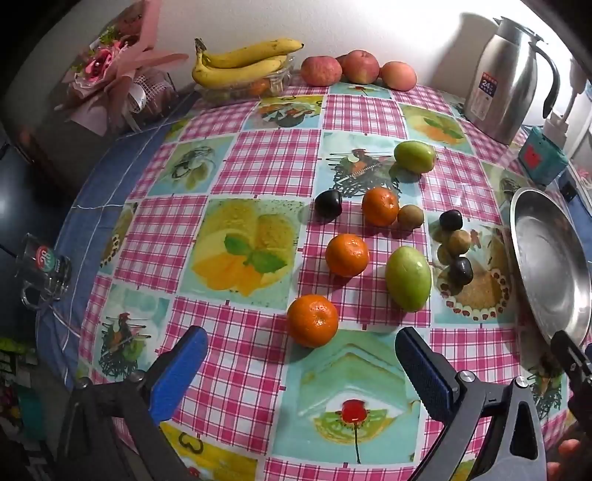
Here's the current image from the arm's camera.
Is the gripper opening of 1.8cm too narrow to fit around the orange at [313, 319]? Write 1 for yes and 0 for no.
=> 1
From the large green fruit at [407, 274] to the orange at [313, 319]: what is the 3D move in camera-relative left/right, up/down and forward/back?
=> 7.1cm left, then 3.0cm down, then 0.4cm back
